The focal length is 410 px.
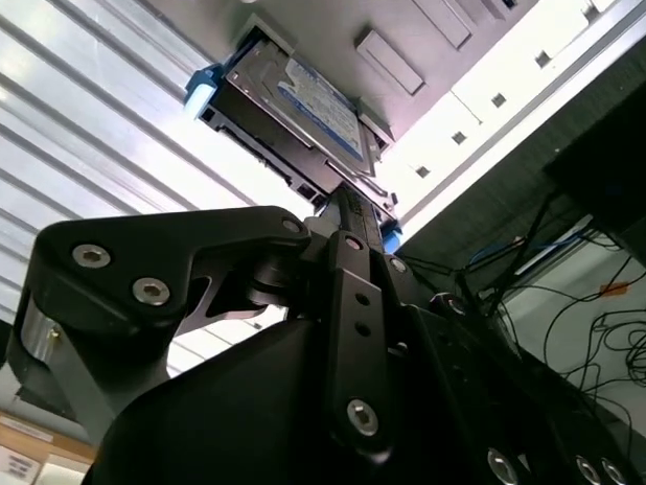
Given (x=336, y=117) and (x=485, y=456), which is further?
(x=336, y=117)

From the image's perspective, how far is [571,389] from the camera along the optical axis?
1538 millimetres

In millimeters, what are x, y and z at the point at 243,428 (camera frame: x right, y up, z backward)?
(-12, -28, -62)

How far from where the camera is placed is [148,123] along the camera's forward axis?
1.079 feet

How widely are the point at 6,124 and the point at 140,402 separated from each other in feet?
1.222

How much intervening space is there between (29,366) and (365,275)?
7.6cm

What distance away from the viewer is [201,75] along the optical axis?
6.34 inches

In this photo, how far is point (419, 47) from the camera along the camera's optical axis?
0.950 feet

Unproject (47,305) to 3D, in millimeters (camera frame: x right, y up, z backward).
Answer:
(-47, -11, -70)

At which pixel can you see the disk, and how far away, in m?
[299,98], 0.212 m

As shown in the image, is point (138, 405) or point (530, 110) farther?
point (530, 110)

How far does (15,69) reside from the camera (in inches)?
12.05

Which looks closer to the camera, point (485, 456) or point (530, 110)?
point (485, 456)

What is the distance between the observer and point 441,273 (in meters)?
1.356

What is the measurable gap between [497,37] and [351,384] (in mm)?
298

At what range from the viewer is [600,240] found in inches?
46.11

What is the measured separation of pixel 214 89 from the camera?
0.159 metres

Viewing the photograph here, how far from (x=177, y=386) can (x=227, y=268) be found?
0.127ft
